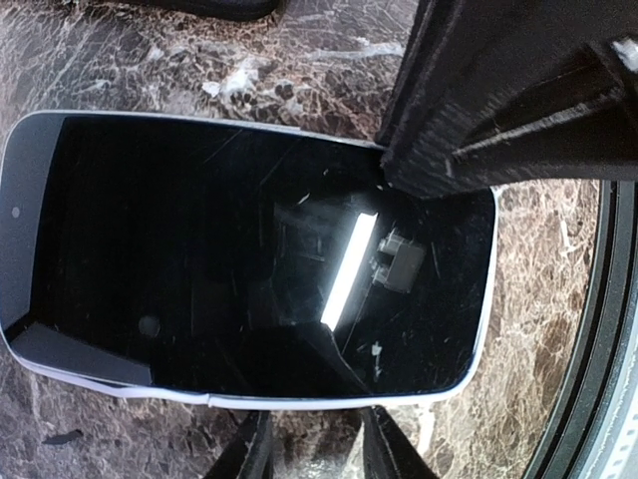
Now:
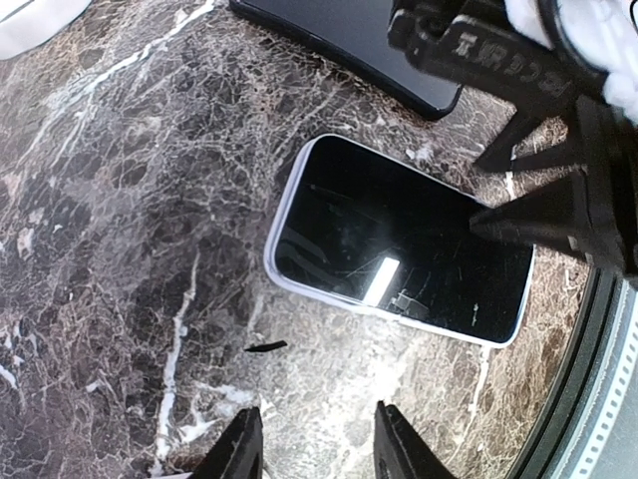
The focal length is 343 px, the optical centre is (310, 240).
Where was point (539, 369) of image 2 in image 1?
[532, 390]
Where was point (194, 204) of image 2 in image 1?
out of view
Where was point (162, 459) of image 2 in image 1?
out of view
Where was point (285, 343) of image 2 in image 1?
[81, 433]
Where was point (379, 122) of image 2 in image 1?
[152, 55]
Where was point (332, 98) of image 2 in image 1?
[81, 49]
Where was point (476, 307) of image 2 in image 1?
[376, 350]
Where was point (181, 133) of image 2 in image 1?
out of view
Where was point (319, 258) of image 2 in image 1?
[51, 323]
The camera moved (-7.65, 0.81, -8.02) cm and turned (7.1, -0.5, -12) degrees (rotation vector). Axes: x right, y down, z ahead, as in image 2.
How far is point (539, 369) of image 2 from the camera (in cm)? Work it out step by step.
Same point in image 1: (532, 390)
Lens distortion: too large to triangulate
Estimated depth ≈ 18.4 cm
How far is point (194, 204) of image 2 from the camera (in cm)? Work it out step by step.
Same point in image 1: out of view, so can't triangulate
Estimated depth ≈ 15.6 cm
